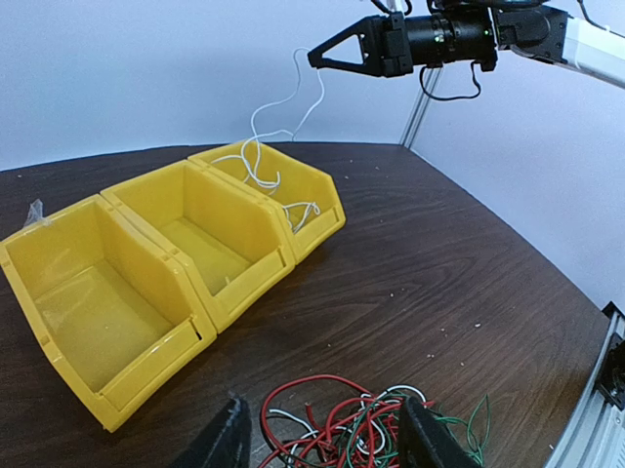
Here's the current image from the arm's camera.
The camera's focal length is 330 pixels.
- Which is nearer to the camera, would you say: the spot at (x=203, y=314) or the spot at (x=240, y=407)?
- The spot at (x=240, y=407)
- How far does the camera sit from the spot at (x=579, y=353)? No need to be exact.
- Around 387 millimetres
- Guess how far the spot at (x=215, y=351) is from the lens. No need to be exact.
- Around 273 millimetres
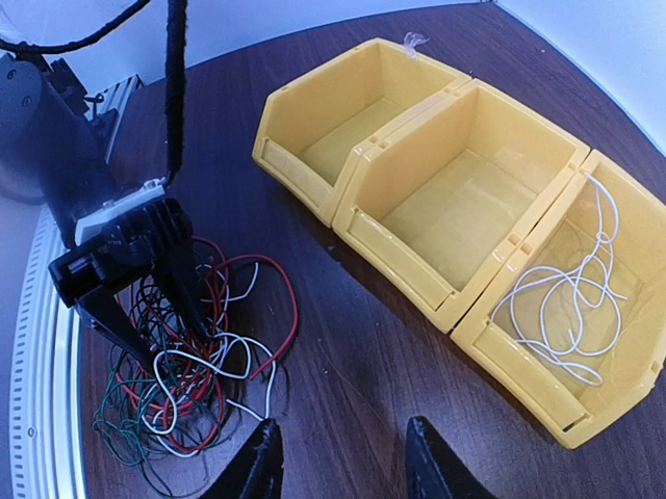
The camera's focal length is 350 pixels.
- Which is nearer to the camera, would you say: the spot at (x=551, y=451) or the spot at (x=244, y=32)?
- The spot at (x=551, y=451)
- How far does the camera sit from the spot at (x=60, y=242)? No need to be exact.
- Around 357 millimetres
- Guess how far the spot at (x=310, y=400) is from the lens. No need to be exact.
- Around 238 millimetres
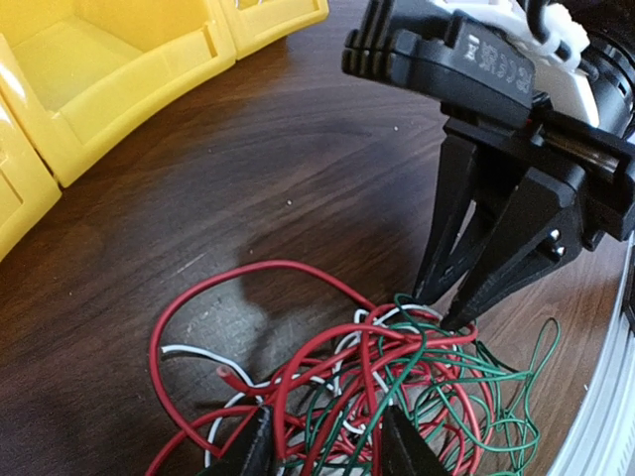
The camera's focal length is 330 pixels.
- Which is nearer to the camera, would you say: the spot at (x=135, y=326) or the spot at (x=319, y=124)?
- The spot at (x=135, y=326)
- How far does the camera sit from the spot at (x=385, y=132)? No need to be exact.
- Around 231 millimetres
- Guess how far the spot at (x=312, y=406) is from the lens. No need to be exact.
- Around 121 millimetres
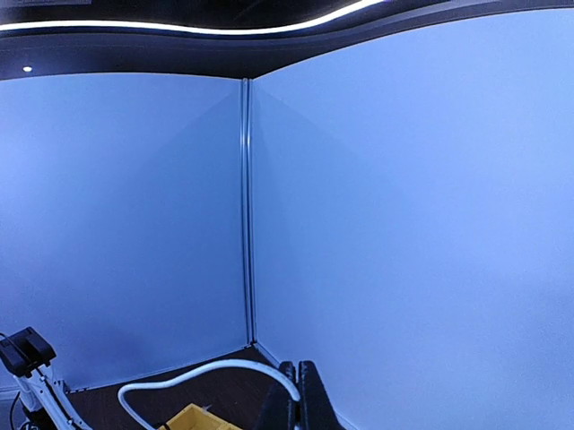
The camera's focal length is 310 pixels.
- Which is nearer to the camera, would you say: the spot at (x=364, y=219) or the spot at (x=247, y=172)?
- The spot at (x=364, y=219)
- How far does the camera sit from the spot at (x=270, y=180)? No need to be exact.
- Around 886 millimetres
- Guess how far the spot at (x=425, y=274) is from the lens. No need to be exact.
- Around 501 millimetres
